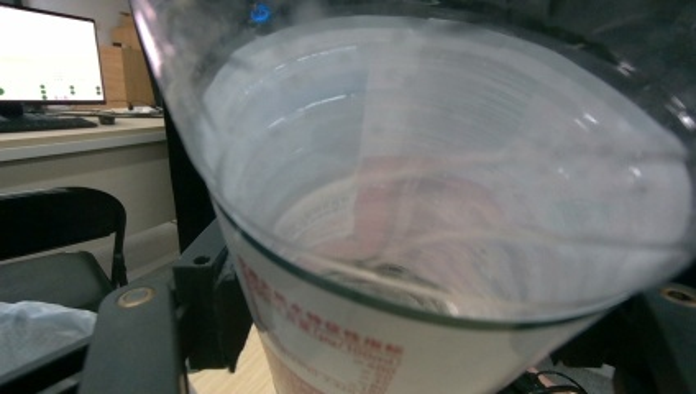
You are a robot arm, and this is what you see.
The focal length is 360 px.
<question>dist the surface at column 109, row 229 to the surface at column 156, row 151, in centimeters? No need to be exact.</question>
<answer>83</answer>
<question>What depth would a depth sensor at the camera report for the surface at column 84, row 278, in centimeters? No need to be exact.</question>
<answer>101</answer>
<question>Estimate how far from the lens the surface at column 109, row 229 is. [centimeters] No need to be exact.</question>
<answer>91</answer>
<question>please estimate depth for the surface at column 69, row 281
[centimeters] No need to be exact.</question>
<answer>99</answer>
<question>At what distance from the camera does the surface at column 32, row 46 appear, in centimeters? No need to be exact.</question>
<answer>134</answer>
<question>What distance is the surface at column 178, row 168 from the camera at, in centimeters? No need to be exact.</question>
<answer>140</answer>
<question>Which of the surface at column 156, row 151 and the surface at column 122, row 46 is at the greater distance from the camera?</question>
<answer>surface at column 122, row 46</answer>
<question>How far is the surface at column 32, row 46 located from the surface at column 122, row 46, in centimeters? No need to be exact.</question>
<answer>227</answer>
